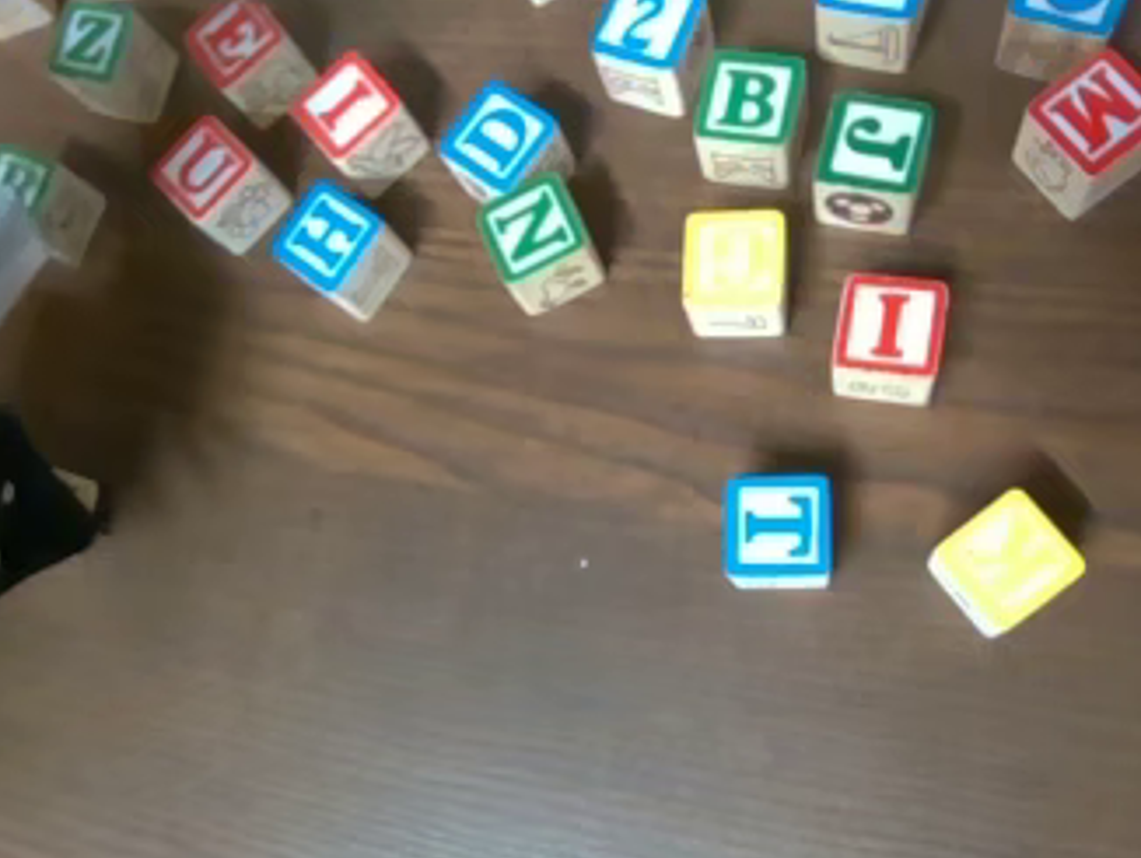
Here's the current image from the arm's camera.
**Question:** If the picture loses rows of pixels from its bottom, does the yellow block at column 1006, row 562 outlast the pale block at column 855, row 15?
**Answer:** no

**Question:** If the picture were flipped upside down, would the yellow block at column 1006, row 562 be below the pale block at column 855, row 15?
**Answer:** no

